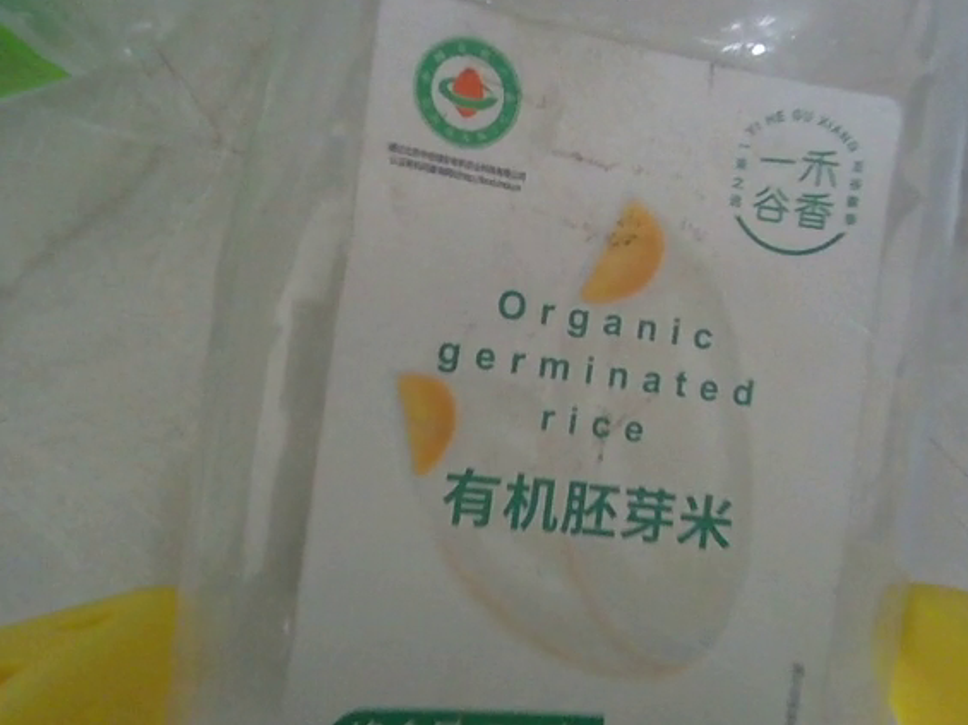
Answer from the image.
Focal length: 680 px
Operator: What's the gripper-frame vertical offset between the gripper's line and the organic germinated rice bottle seen at [576, 417]? I need it in centimetres.
Robot: up by 3.5 centimetres
Operator: What is the depth value of the organic germinated rice bottle seen at [576, 417]? I need it in centimetres.
Robot: 7.3 centimetres
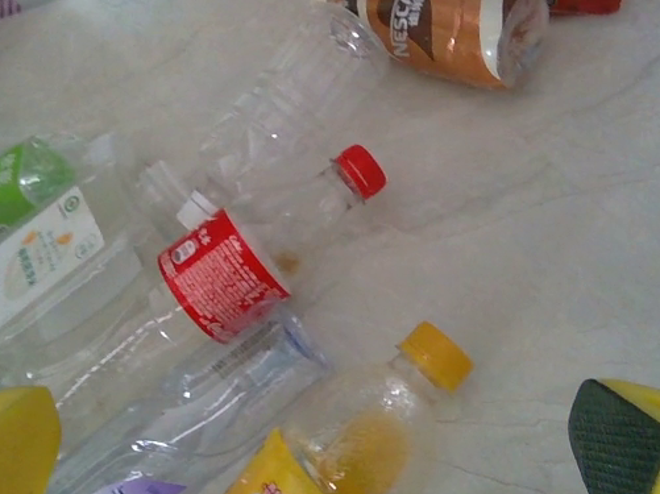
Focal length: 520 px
Operator: What is the depth value of the red-labelled bottle seen at [220, 279]? I need it in centimetres.
Robot: 26.1 centimetres
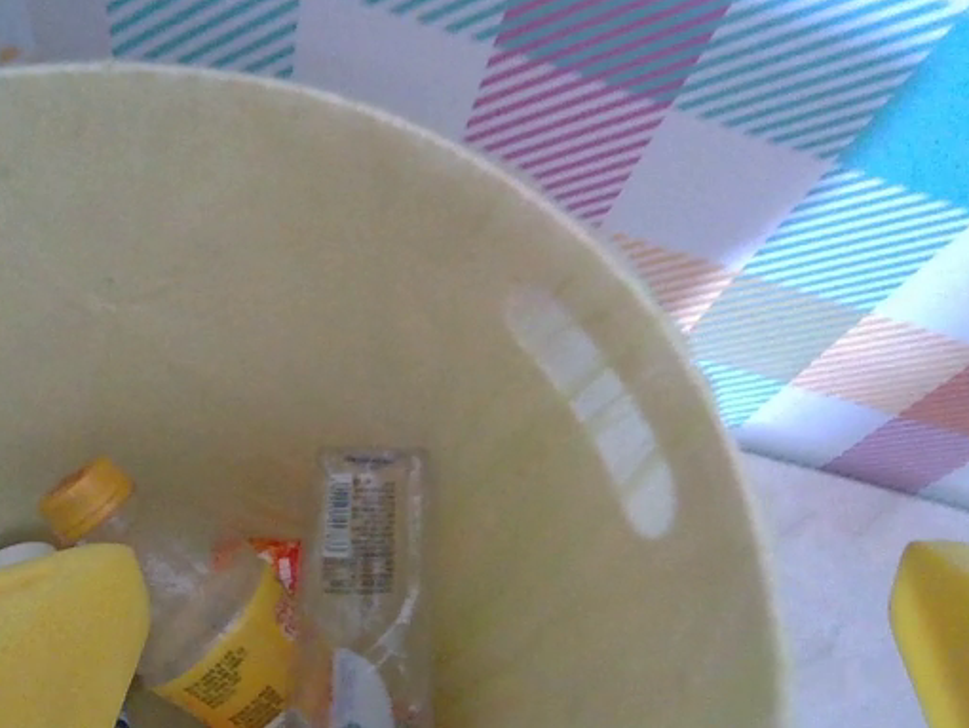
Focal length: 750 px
Operator: What is the depth value of the orange-capped bottle seen at [209, 632]? I need it in centimetres.
Robot: 28.6 centimetres
